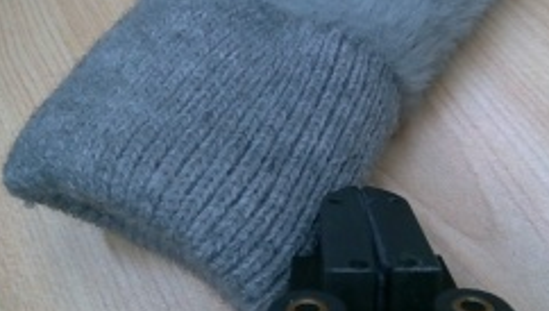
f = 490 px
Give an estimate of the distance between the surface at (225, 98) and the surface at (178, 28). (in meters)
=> 0.025 meters
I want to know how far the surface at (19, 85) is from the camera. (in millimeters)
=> 170 millimeters
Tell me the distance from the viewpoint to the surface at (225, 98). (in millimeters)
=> 121 millimeters
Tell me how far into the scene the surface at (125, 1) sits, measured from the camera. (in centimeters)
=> 17.9 centimeters
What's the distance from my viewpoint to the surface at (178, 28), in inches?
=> 5.2 inches
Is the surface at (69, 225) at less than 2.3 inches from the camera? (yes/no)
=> No
